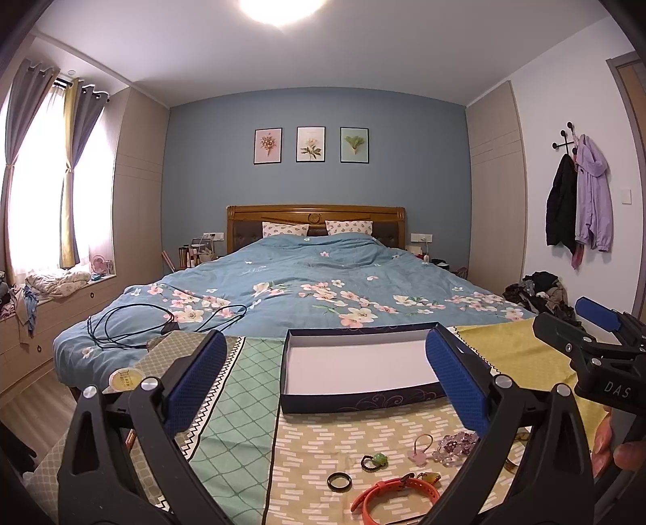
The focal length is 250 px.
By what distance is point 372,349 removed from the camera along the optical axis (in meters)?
0.419

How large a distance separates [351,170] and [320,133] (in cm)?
52.1

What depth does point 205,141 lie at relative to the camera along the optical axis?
92.26 inches

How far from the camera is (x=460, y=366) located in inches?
2.90

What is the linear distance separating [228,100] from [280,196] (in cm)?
136.5

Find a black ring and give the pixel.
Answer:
(338, 481)

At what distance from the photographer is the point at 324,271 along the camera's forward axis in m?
1.278

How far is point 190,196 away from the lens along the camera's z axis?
2435 millimetres

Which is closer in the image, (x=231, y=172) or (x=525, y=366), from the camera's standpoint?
(x=525, y=366)

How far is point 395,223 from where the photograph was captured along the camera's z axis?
2.402 meters

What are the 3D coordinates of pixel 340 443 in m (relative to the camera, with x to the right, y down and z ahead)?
(0.016, 0.195, 0.212)

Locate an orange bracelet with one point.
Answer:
(393, 496)

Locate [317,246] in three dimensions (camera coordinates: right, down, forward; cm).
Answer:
(-7.2, -11.0, 205.9)

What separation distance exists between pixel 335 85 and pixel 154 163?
2.220m

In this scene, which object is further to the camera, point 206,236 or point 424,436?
point 206,236

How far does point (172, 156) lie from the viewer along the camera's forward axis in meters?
2.357

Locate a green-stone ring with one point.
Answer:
(374,462)

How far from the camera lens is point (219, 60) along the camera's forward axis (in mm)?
1539

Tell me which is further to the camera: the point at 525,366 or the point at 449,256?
the point at 449,256

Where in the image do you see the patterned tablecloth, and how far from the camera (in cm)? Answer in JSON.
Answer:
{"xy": [242, 404], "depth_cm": 26.5}

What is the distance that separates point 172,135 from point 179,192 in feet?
2.505
